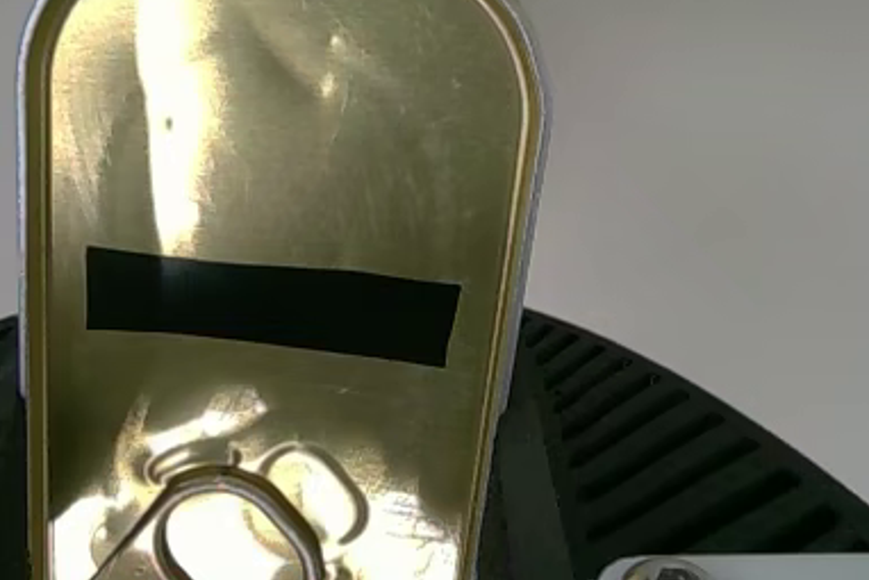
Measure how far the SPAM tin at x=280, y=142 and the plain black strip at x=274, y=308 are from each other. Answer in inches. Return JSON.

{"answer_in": 0.7}

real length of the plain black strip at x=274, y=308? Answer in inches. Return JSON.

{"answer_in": 1.6}

